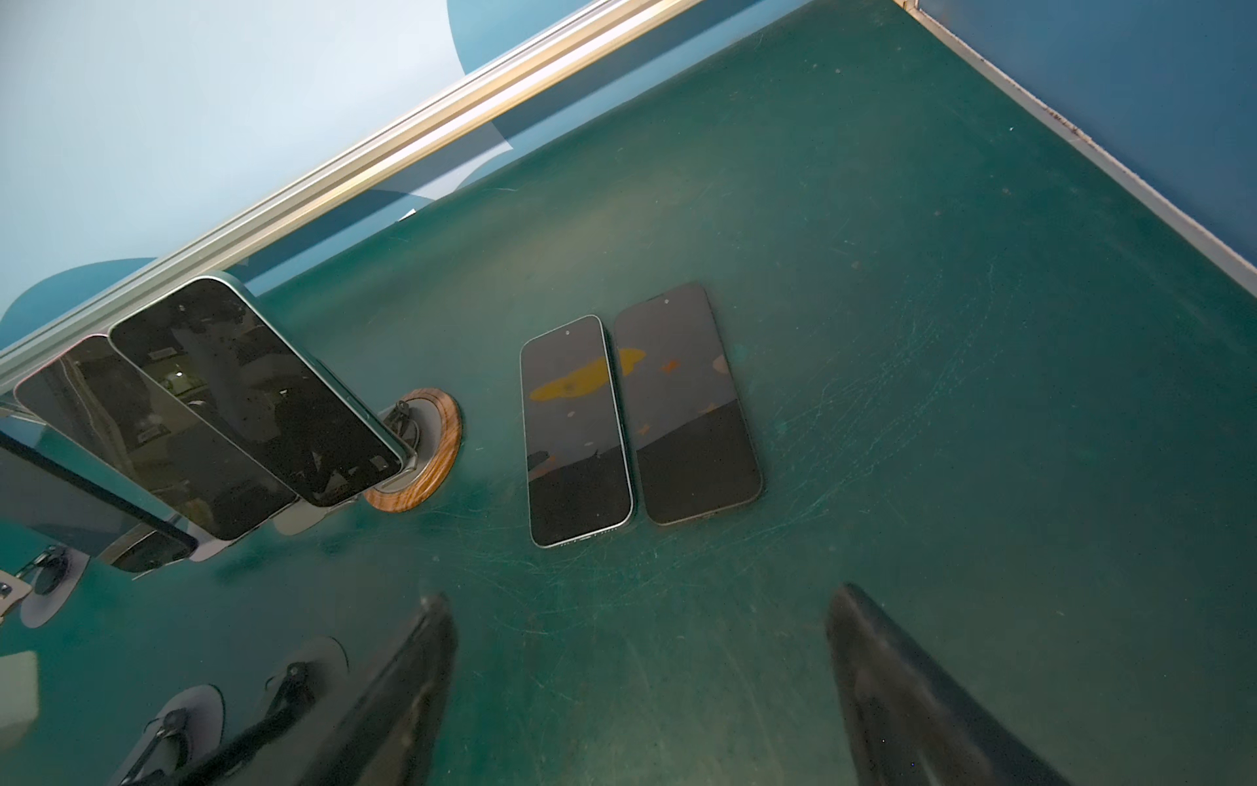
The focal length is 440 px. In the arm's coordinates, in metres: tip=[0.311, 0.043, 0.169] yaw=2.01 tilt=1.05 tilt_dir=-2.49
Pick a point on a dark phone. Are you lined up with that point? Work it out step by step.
Dark phone: pixel (203, 342)
Spot straight below the gripper: (737, 628)
Gap right in the image ≈ -0.240 m
Gap up in the image ≈ 0.124 m
Image right, in the arm's axes = (cos(yaw), sin(yaw)) = (cos(2.01), sin(2.01)) = (-0.425, 0.905)
Image up, in the arm's axes = (-sin(yaw), cos(yaw)) = (-0.905, -0.425)
Move = gap right × image right + gap up × image up = -0.240 × (-0.425, 0.905) + 0.124 × (-0.905, -0.425) = (-0.010, -0.270) m
New position = tip + move = (0.311, 0.043) + (-0.010, -0.270) = (0.301, -0.227) m
Length of the move = √((-0.010)² + (-0.270)²) = 0.270 m
Lined up (within 0.02 m)? 0.270 ≥ 0.02, so no
